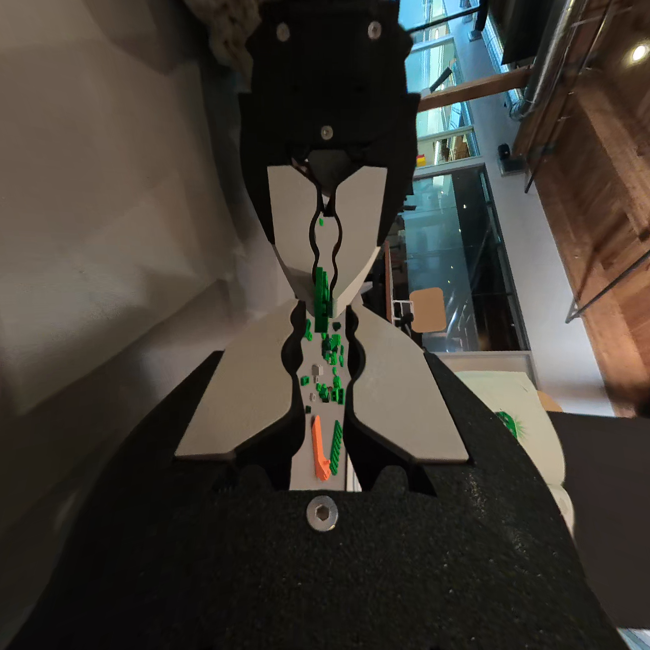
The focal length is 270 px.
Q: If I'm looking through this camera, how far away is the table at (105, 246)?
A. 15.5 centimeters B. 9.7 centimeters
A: B
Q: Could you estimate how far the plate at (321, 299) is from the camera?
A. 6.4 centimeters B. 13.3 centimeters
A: B
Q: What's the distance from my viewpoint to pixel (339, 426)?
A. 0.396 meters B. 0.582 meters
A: A
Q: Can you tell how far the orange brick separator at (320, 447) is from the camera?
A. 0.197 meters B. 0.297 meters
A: B
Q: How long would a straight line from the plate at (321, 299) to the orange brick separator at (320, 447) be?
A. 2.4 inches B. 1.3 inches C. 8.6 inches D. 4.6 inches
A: C
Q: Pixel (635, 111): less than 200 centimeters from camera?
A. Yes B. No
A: B
